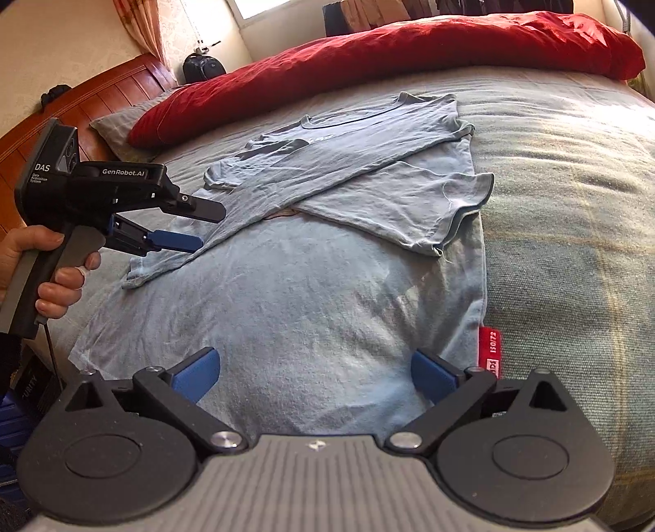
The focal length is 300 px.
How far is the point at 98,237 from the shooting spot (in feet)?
0.696

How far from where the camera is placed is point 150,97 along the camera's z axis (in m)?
1.268

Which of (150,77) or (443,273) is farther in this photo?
(150,77)

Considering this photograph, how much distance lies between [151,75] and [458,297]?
1.910 metres

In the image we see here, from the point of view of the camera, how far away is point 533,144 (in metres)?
0.227

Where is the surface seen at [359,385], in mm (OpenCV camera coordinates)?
(22, 52, 145)

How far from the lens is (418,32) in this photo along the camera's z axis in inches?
20.80

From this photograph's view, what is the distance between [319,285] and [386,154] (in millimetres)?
172

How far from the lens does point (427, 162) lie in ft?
0.838

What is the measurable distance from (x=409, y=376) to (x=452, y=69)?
74.1 cm

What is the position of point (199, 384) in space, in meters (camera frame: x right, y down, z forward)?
(-0.044, 0.039, 0.104)

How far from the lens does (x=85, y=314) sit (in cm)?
31.1

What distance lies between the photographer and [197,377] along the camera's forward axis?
104 millimetres

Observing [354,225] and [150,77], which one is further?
[150,77]

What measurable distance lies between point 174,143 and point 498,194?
1160 mm

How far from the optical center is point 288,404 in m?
0.152
